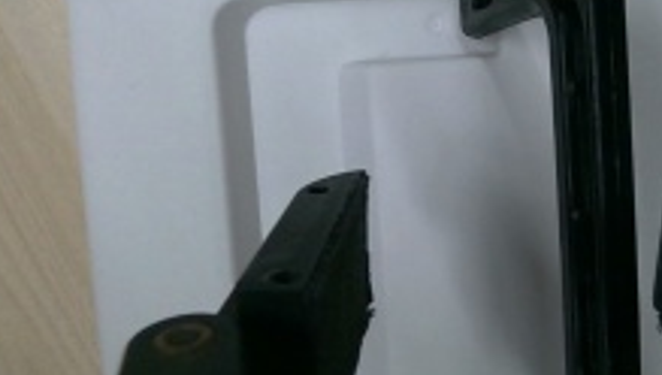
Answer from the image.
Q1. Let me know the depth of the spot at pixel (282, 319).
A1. 7.2 cm.

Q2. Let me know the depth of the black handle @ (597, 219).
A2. 7.3 cm.

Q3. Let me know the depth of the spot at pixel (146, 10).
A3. 14.8 cm.

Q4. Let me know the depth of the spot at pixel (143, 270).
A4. 15.4 cm.

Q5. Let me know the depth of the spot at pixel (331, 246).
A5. 8.1 cm.

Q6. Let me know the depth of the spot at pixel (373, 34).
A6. 14.0 cm.

